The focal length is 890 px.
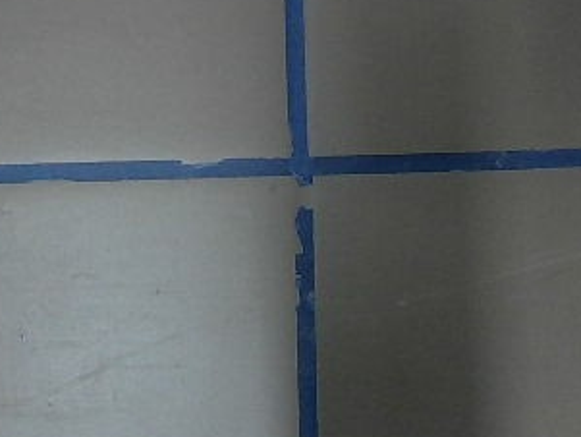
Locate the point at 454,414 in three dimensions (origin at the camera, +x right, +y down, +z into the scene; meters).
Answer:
(0.088, 0.105, 0.491)

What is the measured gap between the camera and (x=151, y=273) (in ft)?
1.566

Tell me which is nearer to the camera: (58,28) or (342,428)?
(58,28)

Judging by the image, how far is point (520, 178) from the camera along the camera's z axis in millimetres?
478

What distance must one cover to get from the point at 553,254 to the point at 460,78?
0.346 feet

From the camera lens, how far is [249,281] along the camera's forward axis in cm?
48.0

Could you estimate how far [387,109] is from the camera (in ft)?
1.546

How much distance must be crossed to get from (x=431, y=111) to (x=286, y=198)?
0.089 metres

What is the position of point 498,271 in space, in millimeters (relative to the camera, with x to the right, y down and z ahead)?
(110, 28, 483)

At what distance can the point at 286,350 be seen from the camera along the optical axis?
0.485 m

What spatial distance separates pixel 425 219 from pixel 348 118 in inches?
2.65

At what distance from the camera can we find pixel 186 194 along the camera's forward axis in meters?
0.473

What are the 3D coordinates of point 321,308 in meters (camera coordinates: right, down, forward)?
(0.016, 0.048, 0.482)

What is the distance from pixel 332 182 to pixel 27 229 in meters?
0.164

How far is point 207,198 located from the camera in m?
0.474

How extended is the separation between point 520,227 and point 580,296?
49mm

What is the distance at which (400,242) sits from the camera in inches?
18.88

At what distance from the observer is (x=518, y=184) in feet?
1.568

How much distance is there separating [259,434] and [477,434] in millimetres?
117
